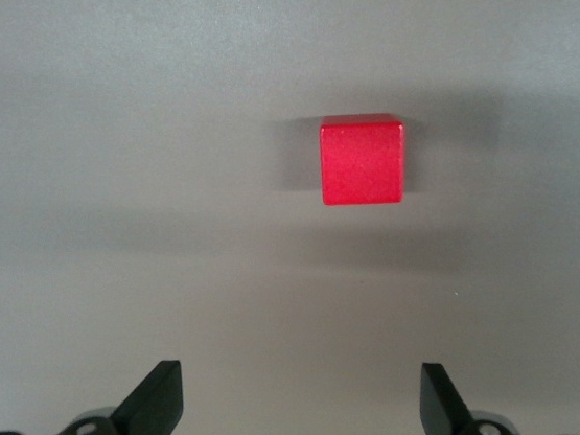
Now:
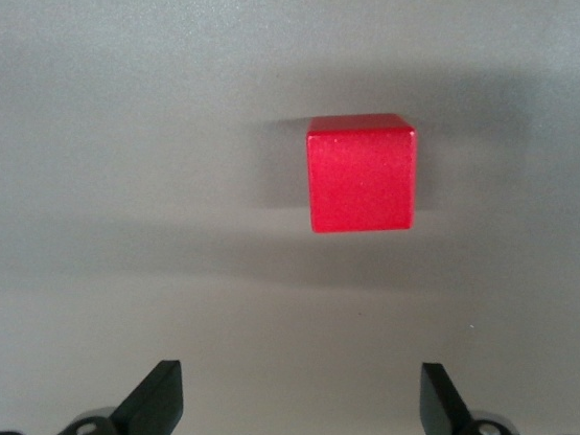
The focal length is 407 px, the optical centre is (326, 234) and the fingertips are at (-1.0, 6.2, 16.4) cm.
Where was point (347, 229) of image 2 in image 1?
[350, 202]
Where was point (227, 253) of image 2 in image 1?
[245, 233]
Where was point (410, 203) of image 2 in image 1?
[400, 181]
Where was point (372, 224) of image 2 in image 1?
[370, 198]
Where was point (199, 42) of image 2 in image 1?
[235, 56]
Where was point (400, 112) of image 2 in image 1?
[393, 112]
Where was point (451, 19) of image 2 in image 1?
[434, 39]
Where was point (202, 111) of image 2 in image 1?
[235, 111]
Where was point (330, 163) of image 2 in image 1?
[338, 150]
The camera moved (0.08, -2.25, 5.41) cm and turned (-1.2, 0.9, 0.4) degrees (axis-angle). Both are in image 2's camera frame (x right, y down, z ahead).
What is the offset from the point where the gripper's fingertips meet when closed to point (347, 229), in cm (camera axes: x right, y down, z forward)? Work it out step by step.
Same point in image 1: (350, 202)
Lens distortion: small
With the camera's turn undone = (350, 202) rotated by (1.2, -0.9, -0.4) degrees = (343, 193)
Disparity in y = 193 - 229 = -36 px
Pixels from centre = 193 - 234 = -41 px
Depth = (focal length × move down - pixels from centre × move ahead) / disparity = (407 × (-2.25) - (-41) × 5.41) / (-36) = (-915.75 - (-221.81)) / (-36) = -693.94 / (-36) = 19.3 cm
Right of the camera = (x - centre x) × depth / focal length = (347 - 326) × 19.3 / 407 = 1.0 cm
Down from the camera = (y - centre y) × depth / focal length = (229 - 234) × 19.3 / 407 = -0.2 cm
From the fingertips = (right, down, depth) - fingertips = (1.0, -0.2, 19.3) - (-1.0, 6.2, 16.4) = (2.0, -6.4, 2.9) cm
Is that point where the fingertips would close? no
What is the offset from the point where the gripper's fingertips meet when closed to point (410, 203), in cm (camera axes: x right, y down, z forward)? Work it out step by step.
Same point in image 1: (400, 181)
Lens distortion: small
With the camera's turn undone = (400, 181) rotated by (1.2, -0.9, -0.4) degrees = (393, 172)
Disparity in y = 172 - 203 = -31 px
Pixels from centre = 172 - 234 = -62 px
Depth = (focal length × move down - pixels from centre × move ahead) / disparity = (407 × (-2.25) - (-62) × 5.41) / (-31) = (-915.75 - (-335.42)) / (-31) = -580.33 / (-31) = 18.7 cm
Right of the camera = (x - centre x) × depth / focal length = (410 - 326) × 18.7 / 407 = 3.9 cm
Down from the camera = (y - centre y) × depth / focal length = (203 - 234) × 18.7 / 407 = -1.4 cm
From the fingertips = (right, down, depth) - fingertips = (3.9, -1.4, 18.7) - (-1.0, 6.2, 16.4) = (4.9, -7.6, 2.3) cm
Is that point where the fingertips would close? no
